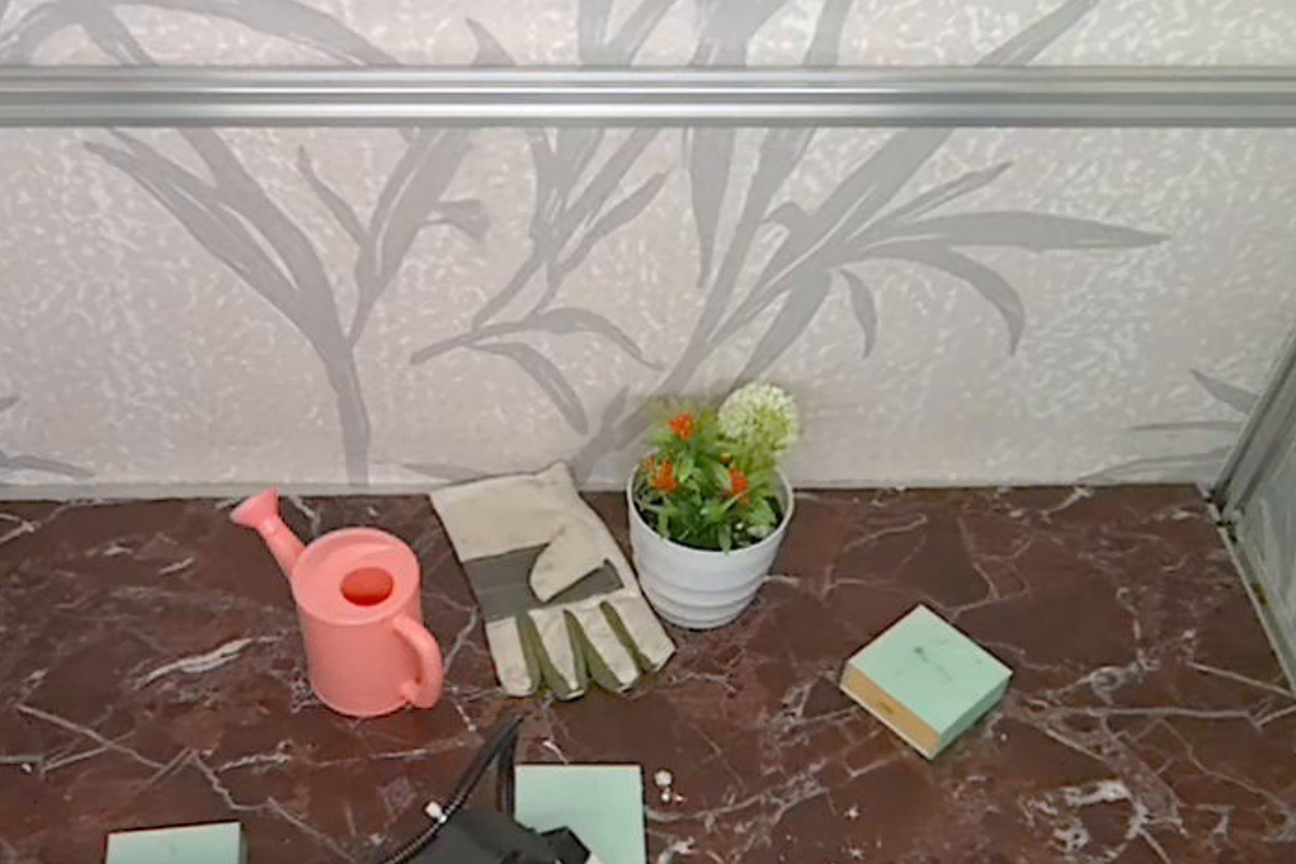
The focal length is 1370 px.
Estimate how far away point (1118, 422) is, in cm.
123.0
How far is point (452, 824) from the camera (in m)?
0.731
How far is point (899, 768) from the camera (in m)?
1.055
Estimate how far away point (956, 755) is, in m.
1.063
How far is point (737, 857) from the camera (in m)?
1.000
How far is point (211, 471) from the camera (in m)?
1.260
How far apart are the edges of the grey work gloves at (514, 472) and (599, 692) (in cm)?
24.3
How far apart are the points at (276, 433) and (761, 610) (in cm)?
45.6
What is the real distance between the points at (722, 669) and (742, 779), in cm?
10.5
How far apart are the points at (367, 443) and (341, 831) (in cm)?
38.9
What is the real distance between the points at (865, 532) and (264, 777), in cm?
56.2
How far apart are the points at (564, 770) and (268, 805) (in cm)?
22.4
